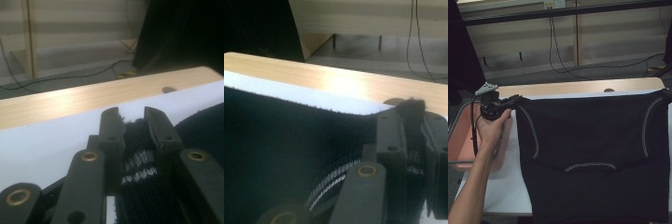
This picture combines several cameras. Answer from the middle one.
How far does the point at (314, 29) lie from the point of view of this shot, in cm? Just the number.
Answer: 179.9
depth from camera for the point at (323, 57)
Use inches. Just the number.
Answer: 80.7
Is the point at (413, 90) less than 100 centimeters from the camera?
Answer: yes
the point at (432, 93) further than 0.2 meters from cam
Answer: yes
